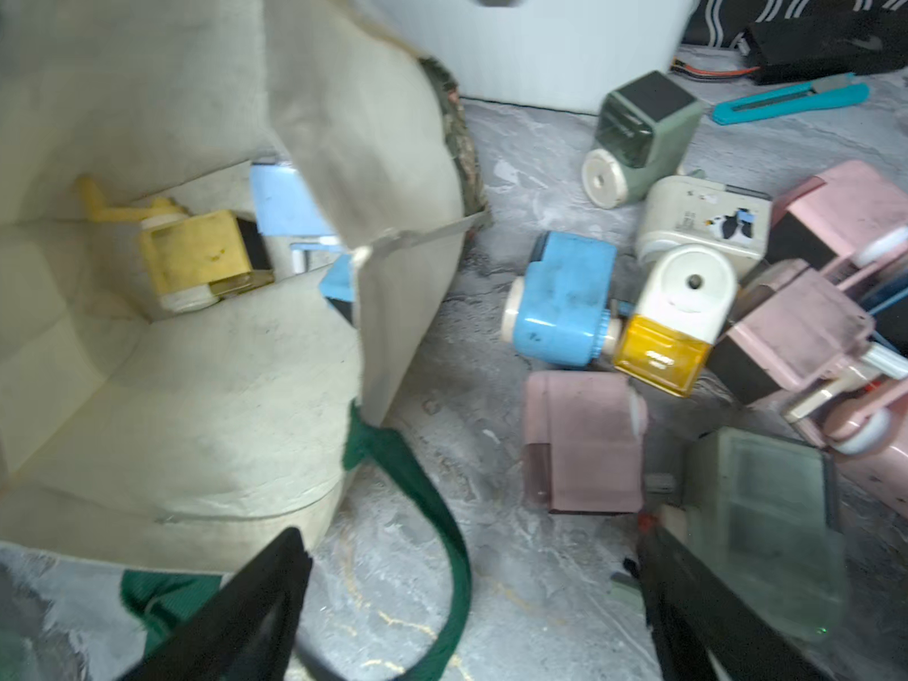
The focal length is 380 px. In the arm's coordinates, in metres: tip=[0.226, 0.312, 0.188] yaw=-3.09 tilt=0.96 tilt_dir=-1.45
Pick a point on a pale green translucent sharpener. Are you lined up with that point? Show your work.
Pale green translucent sharpener: at (762, 507)
Going straight down, the gripper lands at: (504, 556)
Offset right in the image ≈ 0.138 m
Offset up in the image ≈ 0.022 m
Image right, in the arm's axes = (cos(yaw), sin(yaw)) = (cos(-3.09), sin(-3.09)) = (-0.999, -0.052)
Image up, in the arm's axes = (-sin(yaw), cos(yaw)) = (0.052, -0.999)
Move = offset right * image right + offset up * image up = 0.138 * (-0.999, -0.052) + 0.022 * (0.052, -0.999) = (-0.137, -0.029) m
Goal = tip + move = (0.226, 0.312) + (-0.137, -0.029) = (0.089, 0.283) m
Distance to move = sqrt((-0.137)^2 + (-0.029)^2) = 0.140 m
Lined up (within 0.02 m)? 0.140 >= 0.02, so no
